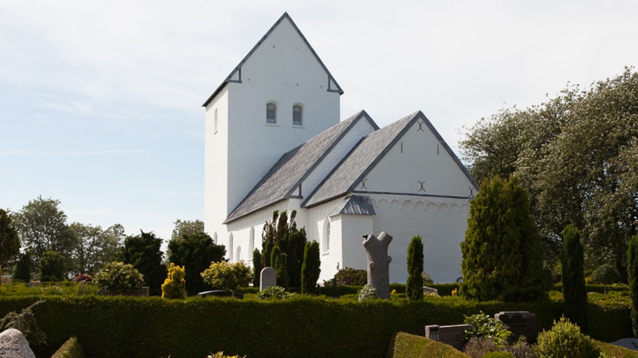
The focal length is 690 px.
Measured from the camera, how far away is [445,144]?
2548 cm

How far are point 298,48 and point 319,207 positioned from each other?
14694 mm

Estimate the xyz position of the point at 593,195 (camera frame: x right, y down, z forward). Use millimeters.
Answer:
(10385, 635, 26078)

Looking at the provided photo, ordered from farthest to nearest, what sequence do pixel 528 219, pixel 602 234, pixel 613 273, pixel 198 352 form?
1. pixel 613 273
2. pixel 602 234
3. pixel 528 219
4. pixel 198 352

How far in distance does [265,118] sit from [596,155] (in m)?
18.5

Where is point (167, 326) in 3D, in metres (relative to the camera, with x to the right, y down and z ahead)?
(-2.74, 2.67, 12.50)

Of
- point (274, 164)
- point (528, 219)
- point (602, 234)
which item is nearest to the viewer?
point (528, 219)

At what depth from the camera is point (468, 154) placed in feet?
124

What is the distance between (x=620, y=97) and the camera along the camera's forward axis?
25.9 meters

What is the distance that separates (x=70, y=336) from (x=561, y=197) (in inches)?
818

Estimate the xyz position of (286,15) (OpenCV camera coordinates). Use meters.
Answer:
(-1.82, -9.23, 38.94)

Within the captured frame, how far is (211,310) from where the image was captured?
41.9ft

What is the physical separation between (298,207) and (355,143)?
4.01 meters

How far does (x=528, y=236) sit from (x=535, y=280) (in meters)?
1.00

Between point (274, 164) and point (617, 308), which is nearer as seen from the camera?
point (617, 308)

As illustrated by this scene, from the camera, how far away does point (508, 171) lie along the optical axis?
35.4 meters

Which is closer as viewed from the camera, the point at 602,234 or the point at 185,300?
the point at 185,300

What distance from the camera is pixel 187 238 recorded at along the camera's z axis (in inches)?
976

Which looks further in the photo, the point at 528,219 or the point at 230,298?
the point at 528,219

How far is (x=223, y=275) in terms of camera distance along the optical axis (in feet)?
65.7

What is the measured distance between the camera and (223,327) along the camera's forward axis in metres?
12.7

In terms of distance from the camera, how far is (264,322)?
12852 millimetres

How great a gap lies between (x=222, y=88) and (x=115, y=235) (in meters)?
24.5
